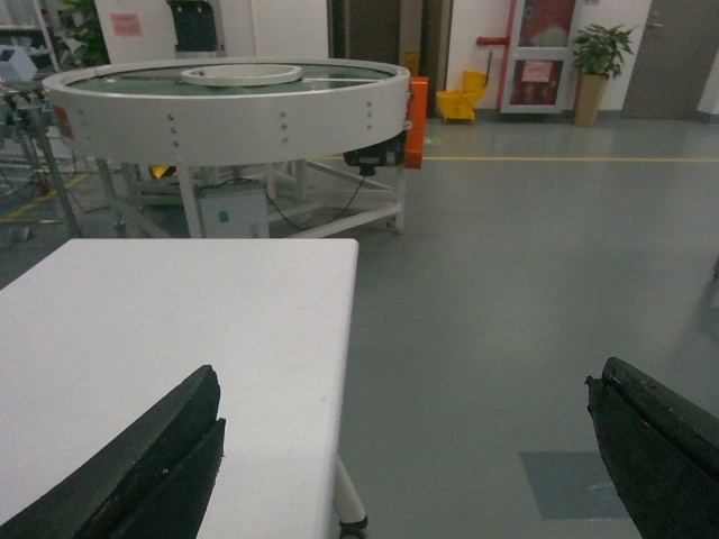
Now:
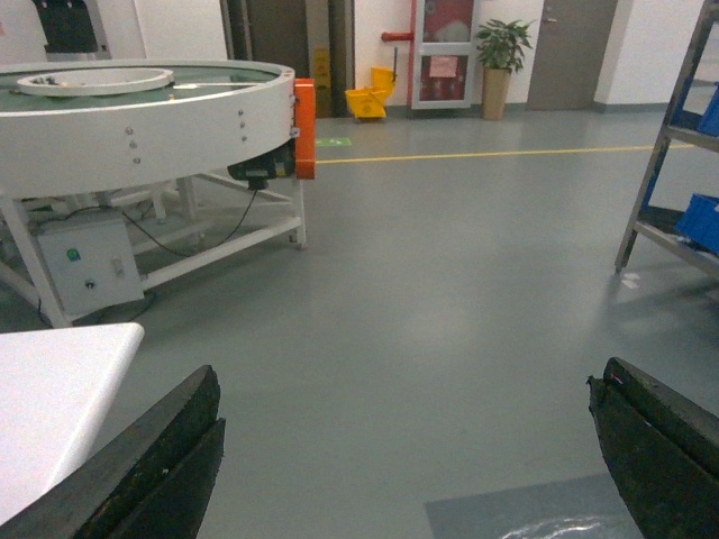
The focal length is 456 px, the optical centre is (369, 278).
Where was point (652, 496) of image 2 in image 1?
on the gripper
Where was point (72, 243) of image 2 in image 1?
[224, 207]
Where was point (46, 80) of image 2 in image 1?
[199, 73]
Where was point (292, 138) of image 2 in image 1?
[404, 130]
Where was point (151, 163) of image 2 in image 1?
[295, 143]
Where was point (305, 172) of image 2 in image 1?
[413, 162]
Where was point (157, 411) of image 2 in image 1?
on the gripper
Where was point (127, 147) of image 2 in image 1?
[279, 128]
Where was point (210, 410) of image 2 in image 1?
on the gripper
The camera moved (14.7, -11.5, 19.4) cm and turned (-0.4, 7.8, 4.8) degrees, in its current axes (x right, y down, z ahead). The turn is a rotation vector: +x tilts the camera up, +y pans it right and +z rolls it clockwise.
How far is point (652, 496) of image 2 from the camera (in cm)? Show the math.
Match in image 1: it moves with the camera, so can't triangulate
Depth: about 8.5 cm
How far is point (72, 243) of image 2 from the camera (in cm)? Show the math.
Match in image 1: (224, 207)
Lens distortion: small
Corrected for the turn = (224, 207) rotated by (0.4, -7.8, -4.8) degrees = (146, 215)
Shift in x = 146 - 72 = 74 px
Pixels from centre = 146 - 369 = -223 px
Depth = (focal length * move right - pixels from centre * move ahead) / shift = (456 * 14.7 - (-223) * 19.4) / 74 = (6703.2 - (-4326.2)) / 74 = 11029.4 / 74 = 149.0 cm
